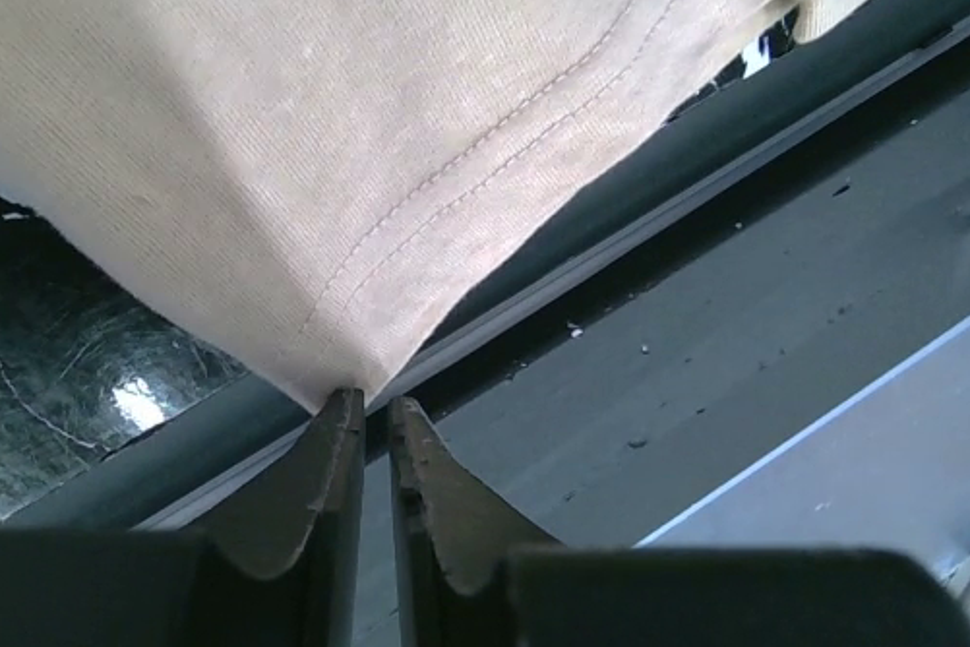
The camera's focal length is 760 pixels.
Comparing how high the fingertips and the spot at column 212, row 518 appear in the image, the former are higher.
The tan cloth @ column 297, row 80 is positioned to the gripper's left.
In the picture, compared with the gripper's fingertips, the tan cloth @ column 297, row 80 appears higher.
